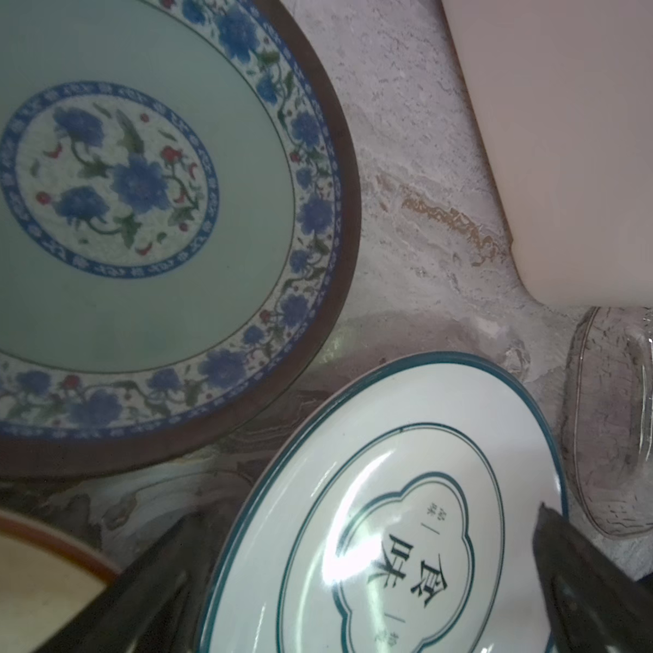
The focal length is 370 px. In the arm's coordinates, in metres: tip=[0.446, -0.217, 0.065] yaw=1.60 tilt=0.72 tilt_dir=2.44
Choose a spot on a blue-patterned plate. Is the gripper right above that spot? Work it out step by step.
Blue-patterned plate: pixel (78, 225)
Where the gripper would land: (311, 481)
Offset right in the picture: about -0.067 m
Offset up in the picture: about 0.077 m
Picture right, in the arm's axes = (cos(yaw), sin(yaw)) = (cos(1.60), sin(1.60)) = (-0.029, 1.000)
Picture up, in the arm's axes = (-sin(yaw), cos(yaw)) = (-1.000, -0.029)
Move = offset right * picture right + offset up * picture up = -0.067 * (-0.029, 1.000) + 0.077 * (-1.000, -0.029) = (-0.075, -0.069) m
Target = tip + move = (0.446, -0.217) + (-0.075, -0.069) = (0.371, -0.286) m
Length of the move = sqrt((-0.075)^2 + (-0.069)^2) = 0.102 m
Lined up (within 0.02 m)? 0.102 >= 0.02, so no
